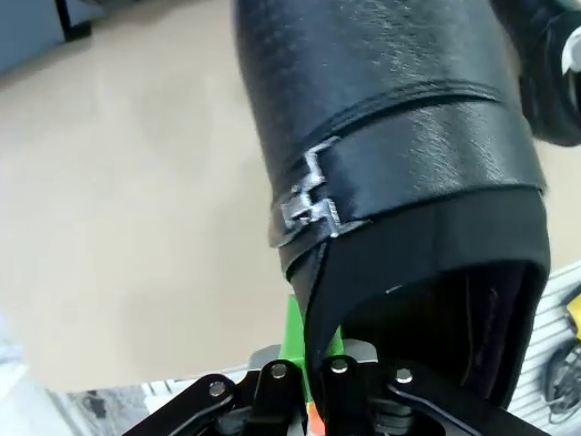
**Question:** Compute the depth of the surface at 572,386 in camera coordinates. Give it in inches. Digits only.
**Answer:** 23.2

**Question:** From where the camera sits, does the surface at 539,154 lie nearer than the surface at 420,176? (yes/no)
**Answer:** No

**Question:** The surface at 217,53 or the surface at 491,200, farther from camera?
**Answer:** surface at 217,53

